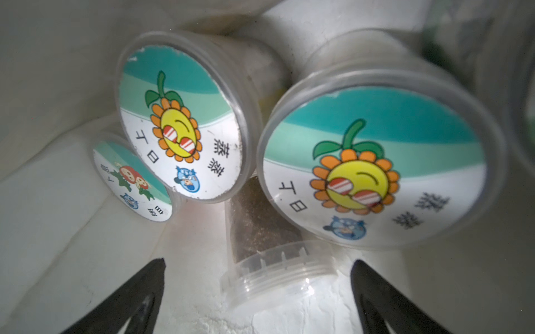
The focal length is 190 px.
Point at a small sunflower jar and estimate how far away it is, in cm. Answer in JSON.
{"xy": [381, 156], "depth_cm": 6.5}
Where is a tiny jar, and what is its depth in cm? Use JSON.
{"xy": [136, 187], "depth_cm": 14.6}
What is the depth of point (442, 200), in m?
0.07
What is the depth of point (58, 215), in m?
0.13
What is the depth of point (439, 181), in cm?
6.3
